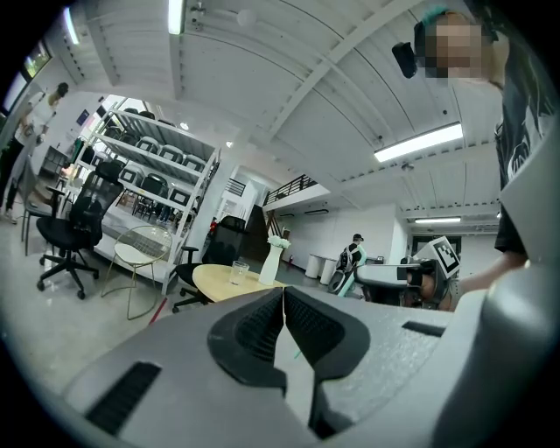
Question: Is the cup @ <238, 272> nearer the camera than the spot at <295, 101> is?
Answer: Yes

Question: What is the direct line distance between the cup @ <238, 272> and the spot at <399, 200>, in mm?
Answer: Straight line: 4013 mm.

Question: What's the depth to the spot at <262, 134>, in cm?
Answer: The camera is 219.8 cm from the spot at <262, 134>.

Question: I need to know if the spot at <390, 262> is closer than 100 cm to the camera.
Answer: No

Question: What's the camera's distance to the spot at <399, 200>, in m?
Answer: About 2.741 m from the camera.

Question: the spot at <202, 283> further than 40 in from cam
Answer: No

